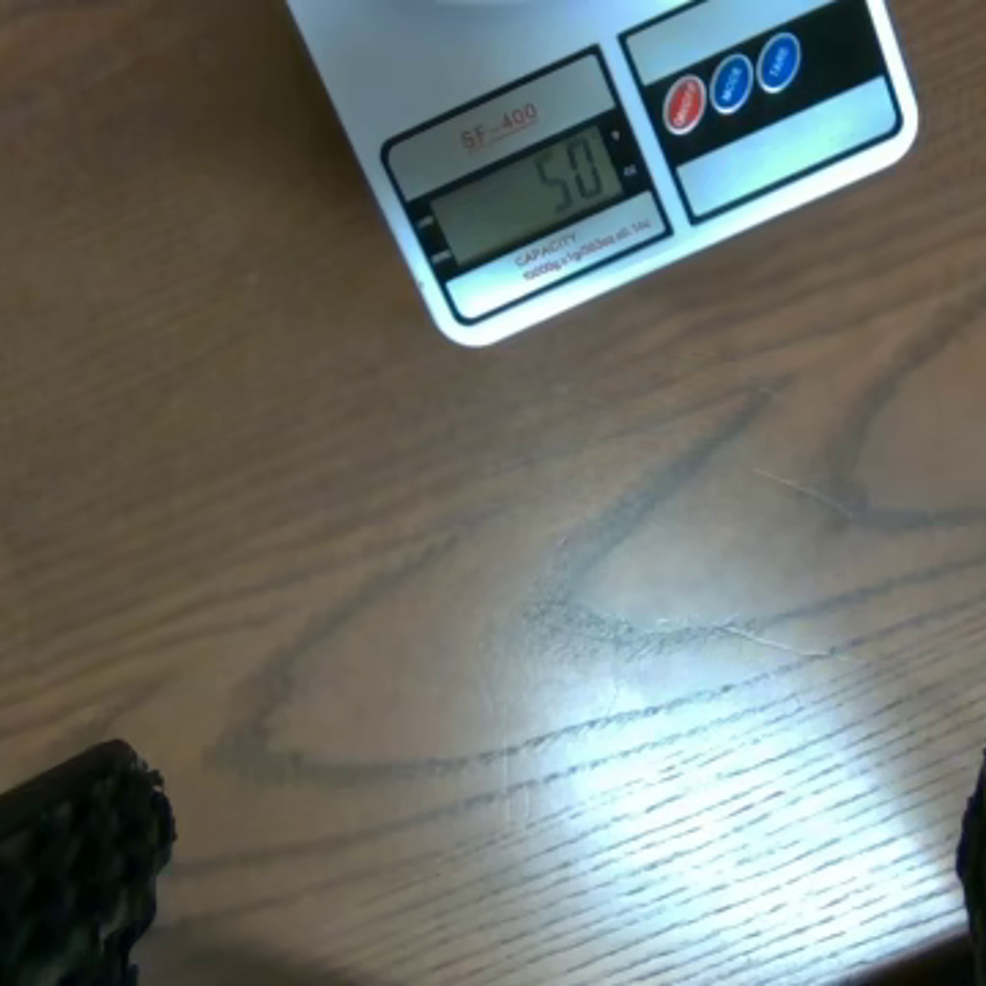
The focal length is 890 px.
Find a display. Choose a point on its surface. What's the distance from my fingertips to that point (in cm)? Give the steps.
Where the fingertips would meet: at (564, 809), depth ≈ 9.5 cm
Display: at (557, 182), depth ≈ 25.1 cm
Forward = object depth - fingertip depth = 25.1 - 9.5 = 15.6 cm
Right of the fingertips ≈ -0.4 cm
Down from the fingertips ≈ -12.2 cm
Straight-line distance = sqrt(forward^2 + right^2 + down^2) = sqrt(15.6^2 + (-0.4)^2 + (-12.2)^2) = 19.8 cm
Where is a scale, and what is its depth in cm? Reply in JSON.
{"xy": [587, 132], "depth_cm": 24.9}
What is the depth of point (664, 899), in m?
0.299
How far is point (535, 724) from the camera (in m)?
0.291
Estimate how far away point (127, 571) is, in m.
0.283
